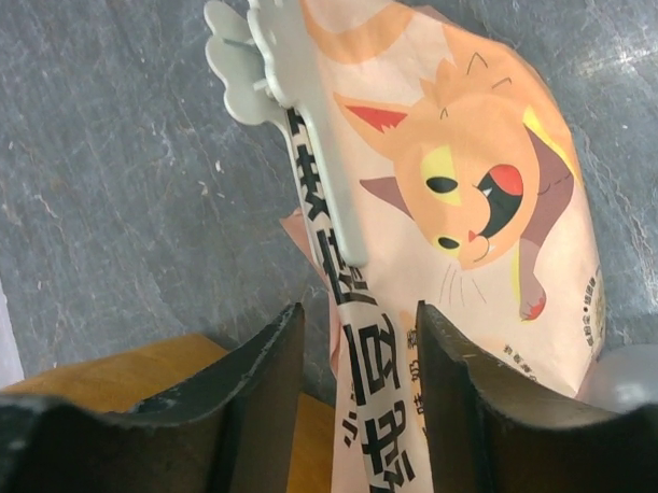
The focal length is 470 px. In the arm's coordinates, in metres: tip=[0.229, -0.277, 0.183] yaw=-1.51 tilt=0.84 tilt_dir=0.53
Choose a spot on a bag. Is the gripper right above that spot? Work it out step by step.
Bag: pixel (451, 132)
Going straight down, the gripper lands at: (360, 315)
Error right in the picture ≈ 0.009 m
Error up in the picture ≈ 0.064 m
Picture right, in the arm's axes = (cos(yaw), sin(yaw)) = (cos(-1.51), sin(-1.51)) = (0.061, -0.998)
Picture up, in the arm's axes = (-sin(yaw), cos(yaw)) = (0.998, 0.061)
Move = error right × picture right + error up × picture up = 0.009 × (0.061, -0.998) + 0.064 × (0.998, 0.061) = (0.064, -0.005) m
Target = tip + move = (0.229, -0.277) + (0.064, -0.005) = (0.293, -0.282) m
Distance to move = √(0.064² + (-0.005)²) = 0.064 m
Lined up (within 0.02 m)? 0.064 ≥ 0.02, so no
